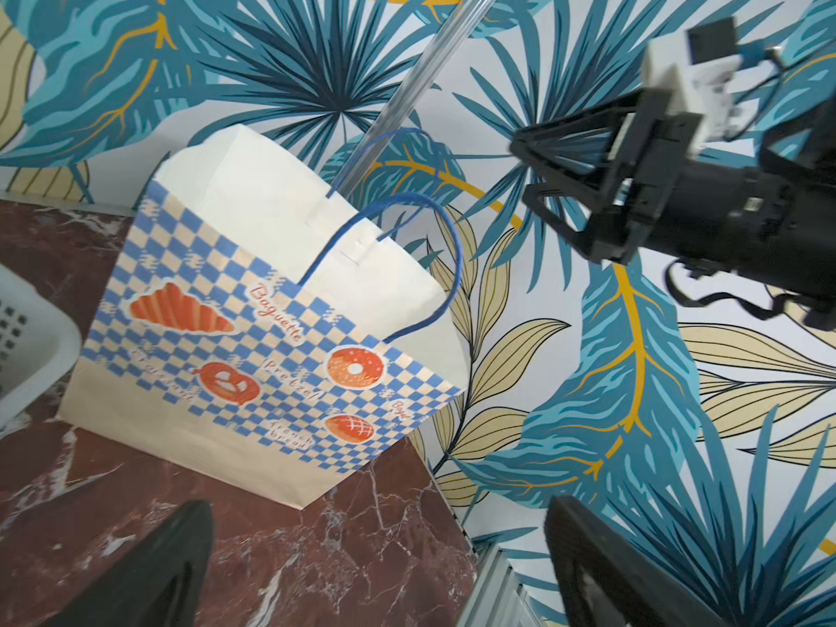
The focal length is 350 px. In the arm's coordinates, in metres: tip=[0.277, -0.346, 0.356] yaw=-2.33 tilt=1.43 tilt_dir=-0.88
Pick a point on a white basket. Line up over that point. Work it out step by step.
White basket: at (4, 329)
Going straight down, the gripper lands: below the picture
Offset right in the picture ≈ -0.174 m
Offset up in the picture ≈ 0.177 m
Picture right, in the arm's axes = (cos(yaw), sin(yaw)) = (cos(-2.33), sin(-2.33)) = (-0.688, -0.725)
Picture up, in the arm's axes = (-sin(yaw), cos(yaw)) = (0.725, -0.688)
Move = offset right * picture right + offset up * picture up = -0.174 * (-0.688, -0.725) + 0.177 * (0.725, -0.688) = (0.248, 0.004) m
Goal = tip + move = (0.277, -0.346) + (0.248, 0.004) = (0.525, -0.342) m
Length of the move = sqrt(0.248^2 + 0.004^2) = 0.248 m
Lined up before the move (within 0.02 m)? 0.248 >= 0.02, so no
